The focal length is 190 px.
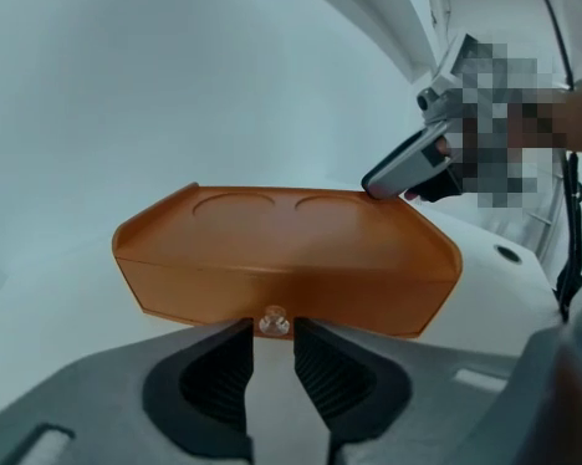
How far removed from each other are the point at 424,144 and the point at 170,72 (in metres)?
0.37

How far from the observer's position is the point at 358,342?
0.231ft

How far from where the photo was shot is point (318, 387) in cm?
7.6

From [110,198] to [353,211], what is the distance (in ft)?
1.20

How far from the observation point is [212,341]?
67 millimetres

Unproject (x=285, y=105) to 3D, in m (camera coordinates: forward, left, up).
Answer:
(0.396, 0.010, 0.304)

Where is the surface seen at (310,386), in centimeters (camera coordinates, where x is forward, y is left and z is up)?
(8.1, -1.1, -7.9)

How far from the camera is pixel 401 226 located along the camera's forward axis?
14.2cm

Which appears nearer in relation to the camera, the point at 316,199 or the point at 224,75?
the point at 316,199

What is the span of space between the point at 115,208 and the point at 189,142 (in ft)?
0.58

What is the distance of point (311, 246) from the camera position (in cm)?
11.4

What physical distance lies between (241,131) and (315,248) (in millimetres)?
352

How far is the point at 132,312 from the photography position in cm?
15.5

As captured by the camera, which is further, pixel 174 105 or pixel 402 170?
pixel 174 105

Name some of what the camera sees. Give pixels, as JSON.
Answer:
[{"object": "small clear drawer knob", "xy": [274, 321]}]

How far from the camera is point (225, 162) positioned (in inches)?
14.41

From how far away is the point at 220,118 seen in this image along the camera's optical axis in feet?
1.03

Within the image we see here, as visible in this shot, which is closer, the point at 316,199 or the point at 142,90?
the point at 316,199
